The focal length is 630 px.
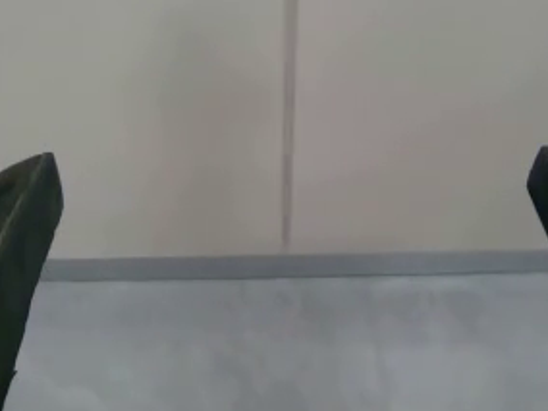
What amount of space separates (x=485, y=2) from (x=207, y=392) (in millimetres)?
552

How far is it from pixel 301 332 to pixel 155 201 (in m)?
0.281

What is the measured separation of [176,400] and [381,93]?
451 millimetres

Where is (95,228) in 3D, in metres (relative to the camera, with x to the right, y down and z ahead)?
(-0.222, 0.028, 0.779)

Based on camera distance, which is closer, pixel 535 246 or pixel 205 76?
pixel 205 76

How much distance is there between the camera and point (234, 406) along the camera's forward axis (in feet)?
2.595

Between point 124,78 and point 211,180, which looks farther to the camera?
point 211,180

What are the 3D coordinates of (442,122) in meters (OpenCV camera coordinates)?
(0.181, -0.090, 0.690)

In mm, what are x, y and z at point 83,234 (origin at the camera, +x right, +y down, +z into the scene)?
(-239, 36, 785)

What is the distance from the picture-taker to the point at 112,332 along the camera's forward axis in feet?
2.832

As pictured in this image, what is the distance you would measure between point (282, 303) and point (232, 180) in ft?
0.816

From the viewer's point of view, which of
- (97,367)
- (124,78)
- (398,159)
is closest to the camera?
(124,78)

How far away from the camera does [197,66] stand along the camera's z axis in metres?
0.624

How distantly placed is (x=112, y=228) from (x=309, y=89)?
0.307m

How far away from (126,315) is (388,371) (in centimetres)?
36.6

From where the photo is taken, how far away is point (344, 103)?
664 millimetres

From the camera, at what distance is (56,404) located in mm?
787

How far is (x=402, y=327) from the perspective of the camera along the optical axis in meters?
0.883

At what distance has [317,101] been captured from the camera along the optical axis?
0.662 m

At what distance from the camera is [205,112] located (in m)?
0.664

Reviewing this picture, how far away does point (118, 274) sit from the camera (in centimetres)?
92.0

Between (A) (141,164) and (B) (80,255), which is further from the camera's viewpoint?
(B) (80,255)

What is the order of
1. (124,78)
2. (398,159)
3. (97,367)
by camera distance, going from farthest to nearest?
(97,367) → (398,159) → (124,78)
